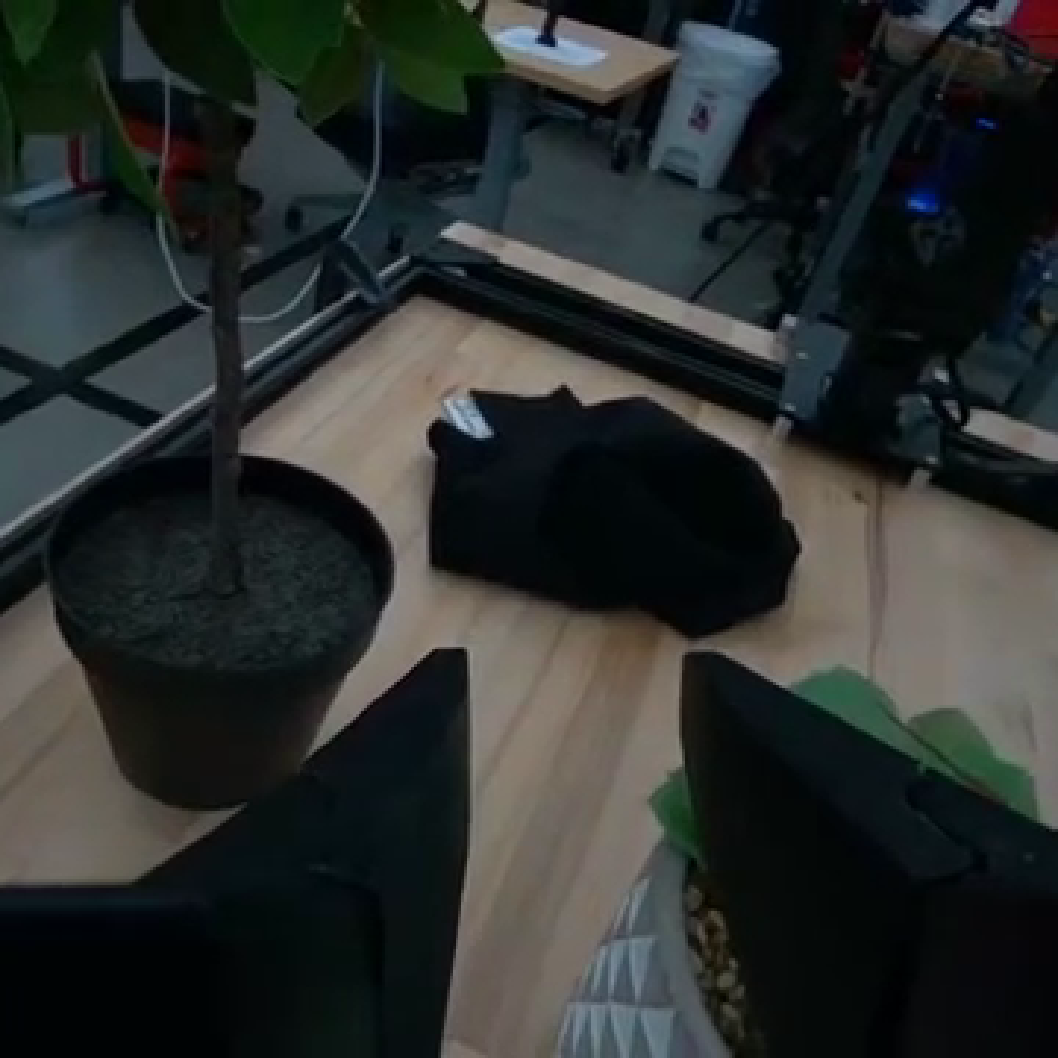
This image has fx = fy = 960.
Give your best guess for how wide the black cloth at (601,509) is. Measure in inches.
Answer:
About 4.9 in.
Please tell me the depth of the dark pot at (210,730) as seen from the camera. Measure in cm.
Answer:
About 32.0 cm.
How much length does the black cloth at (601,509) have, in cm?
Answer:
About 21.7 cm.
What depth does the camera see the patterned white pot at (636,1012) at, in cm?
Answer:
About 23.0 cm.
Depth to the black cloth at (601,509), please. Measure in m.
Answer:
About 0.501 m.
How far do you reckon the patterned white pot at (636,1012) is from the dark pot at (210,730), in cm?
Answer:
About 16.6 cm.
